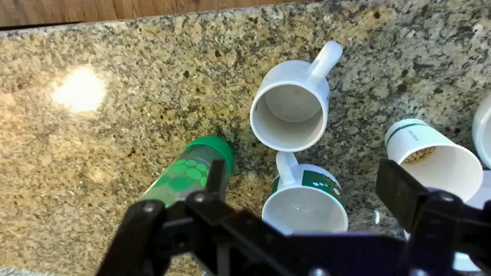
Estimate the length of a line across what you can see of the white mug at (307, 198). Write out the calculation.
True size ≈ 9.9 cm
Edges: (272, 189), (344, 208)
Apparent size = √((344 - 272)² + (208 - 189)²) = 74 px
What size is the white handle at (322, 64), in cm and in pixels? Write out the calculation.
True size ≈ 5.1 cm
Edges: (311, 81), (337, 43)
Apparent size = √((337 - 311)² + (81 - 43)²) = 46 px
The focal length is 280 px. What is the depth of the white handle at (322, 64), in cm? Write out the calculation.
Distance = focal length · true size / apparent size = 280 · 5.1 / 46 = 31.0 cm
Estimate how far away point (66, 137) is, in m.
0.545
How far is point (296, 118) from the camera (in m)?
0.426
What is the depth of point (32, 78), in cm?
50.3
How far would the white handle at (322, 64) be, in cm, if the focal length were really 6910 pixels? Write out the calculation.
Distance = focal length · true size / apparent size = 6910 · 5.1 / 46 = 766.1 cm
